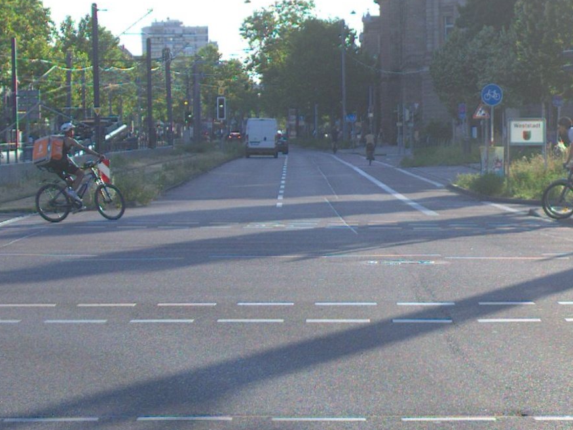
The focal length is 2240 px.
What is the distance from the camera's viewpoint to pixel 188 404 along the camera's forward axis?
12.8 meters

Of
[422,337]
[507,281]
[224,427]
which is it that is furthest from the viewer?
[507,281]

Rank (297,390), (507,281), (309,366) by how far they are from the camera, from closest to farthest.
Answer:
(297,390) < (309,366) < (507,281)

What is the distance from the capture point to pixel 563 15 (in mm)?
69613

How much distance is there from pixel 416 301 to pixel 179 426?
8.80m

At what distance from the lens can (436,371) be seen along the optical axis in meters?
14.5

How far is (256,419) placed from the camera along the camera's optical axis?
39.8 ft

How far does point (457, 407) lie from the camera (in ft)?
41.6

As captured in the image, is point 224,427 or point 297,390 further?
point 297,390

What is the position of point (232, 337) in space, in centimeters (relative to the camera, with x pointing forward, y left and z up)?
(1686, 41, -91)

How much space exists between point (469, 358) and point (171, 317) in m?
4.10

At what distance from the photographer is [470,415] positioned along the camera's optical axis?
12.2 m

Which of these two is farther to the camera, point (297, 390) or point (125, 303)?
point (125, 303)

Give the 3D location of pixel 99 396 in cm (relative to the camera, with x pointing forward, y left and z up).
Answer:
(1303, 108, -104)

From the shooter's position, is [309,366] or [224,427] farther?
[309,366]

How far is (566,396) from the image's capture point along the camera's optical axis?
1321 cm

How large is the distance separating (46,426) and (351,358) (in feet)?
12.8

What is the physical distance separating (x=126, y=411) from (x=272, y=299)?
844 centimetres

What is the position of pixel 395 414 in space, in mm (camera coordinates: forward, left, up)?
(12324, -601, -1085)

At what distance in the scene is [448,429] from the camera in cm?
1167

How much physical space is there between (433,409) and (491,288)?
9.73 m

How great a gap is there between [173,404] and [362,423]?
137cm

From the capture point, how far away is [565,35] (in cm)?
6941
